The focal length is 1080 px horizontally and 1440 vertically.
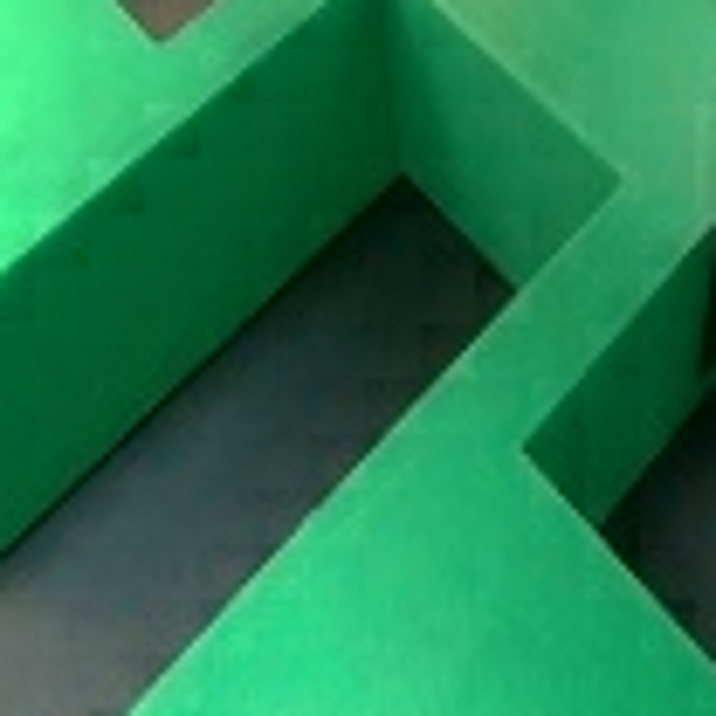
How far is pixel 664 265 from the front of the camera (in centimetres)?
12.3

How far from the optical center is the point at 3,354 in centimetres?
14.1

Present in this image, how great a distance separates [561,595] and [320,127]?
7.7 cm

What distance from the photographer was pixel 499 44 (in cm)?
14.4

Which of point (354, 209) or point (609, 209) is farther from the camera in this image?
point (354, 209)

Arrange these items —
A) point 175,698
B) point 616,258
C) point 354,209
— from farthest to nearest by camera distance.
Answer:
point 354,209
point 616,258
point 175,698

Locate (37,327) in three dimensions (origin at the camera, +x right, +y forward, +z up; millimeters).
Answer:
(-40, 143, 3)

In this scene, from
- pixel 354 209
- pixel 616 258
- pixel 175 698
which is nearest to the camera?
pixel 175 698

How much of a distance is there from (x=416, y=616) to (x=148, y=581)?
0.044m

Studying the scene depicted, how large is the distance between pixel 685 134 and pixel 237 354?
6.4 cm

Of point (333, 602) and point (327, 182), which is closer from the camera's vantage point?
point (333, 602)

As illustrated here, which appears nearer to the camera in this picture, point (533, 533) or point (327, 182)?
point (533, 533)

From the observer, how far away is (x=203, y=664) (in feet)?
0.348

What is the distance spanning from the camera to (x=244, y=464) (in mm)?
143

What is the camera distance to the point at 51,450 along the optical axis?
14.3cm

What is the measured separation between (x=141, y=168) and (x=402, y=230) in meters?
0.038

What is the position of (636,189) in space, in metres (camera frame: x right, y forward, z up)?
(0.034, 0.130, 0.016)

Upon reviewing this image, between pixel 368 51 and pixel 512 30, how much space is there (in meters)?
0.026

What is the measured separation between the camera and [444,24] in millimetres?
149

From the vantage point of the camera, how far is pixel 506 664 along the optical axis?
10.2 cm

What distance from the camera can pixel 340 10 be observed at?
154 mm

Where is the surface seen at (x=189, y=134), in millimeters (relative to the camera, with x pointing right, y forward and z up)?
(-22, 145, 22)

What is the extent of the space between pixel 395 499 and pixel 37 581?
52 mm
